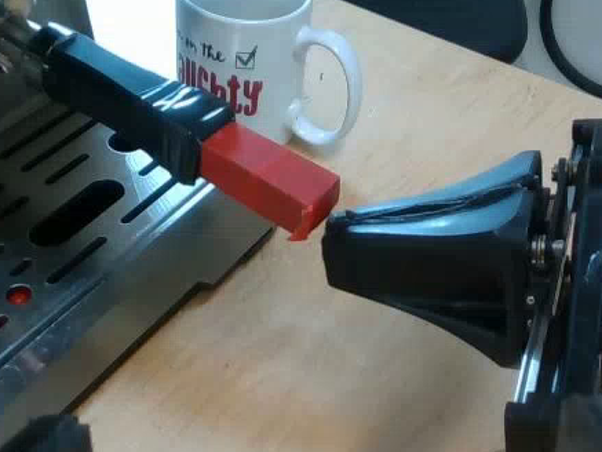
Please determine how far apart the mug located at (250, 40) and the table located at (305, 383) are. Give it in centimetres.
19.8 cm

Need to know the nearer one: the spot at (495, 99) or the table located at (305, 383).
The table located at (305, 383)

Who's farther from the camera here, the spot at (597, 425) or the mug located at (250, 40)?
The mug located at (250, 40)

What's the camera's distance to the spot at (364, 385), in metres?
0.411 m

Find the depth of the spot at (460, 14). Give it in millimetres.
1074 mm

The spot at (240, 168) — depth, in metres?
0.276 m

